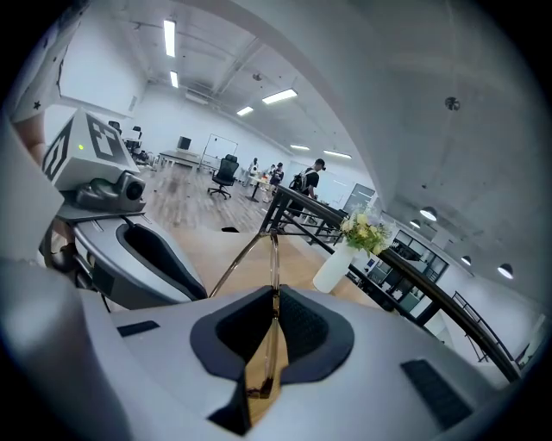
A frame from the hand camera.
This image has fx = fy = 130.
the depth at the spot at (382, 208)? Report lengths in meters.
4.48 m

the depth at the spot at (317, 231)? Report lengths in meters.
2.32 m

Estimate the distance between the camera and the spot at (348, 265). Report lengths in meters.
0.44 m

